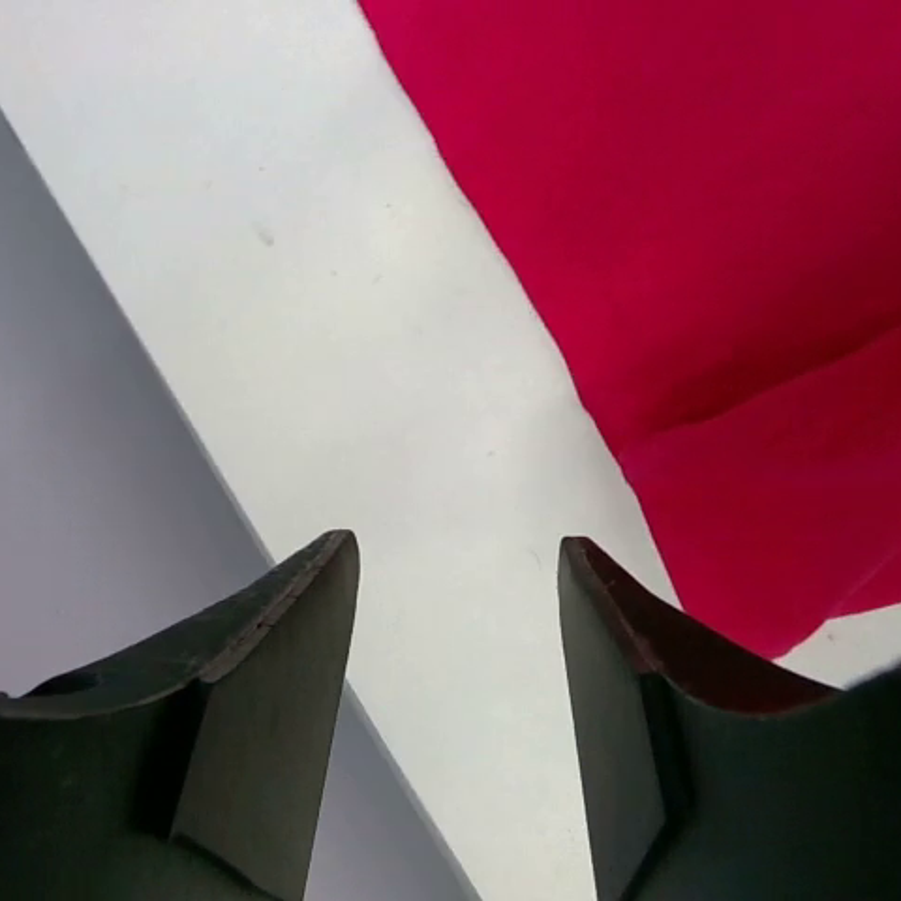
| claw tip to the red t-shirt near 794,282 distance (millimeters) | 118 |
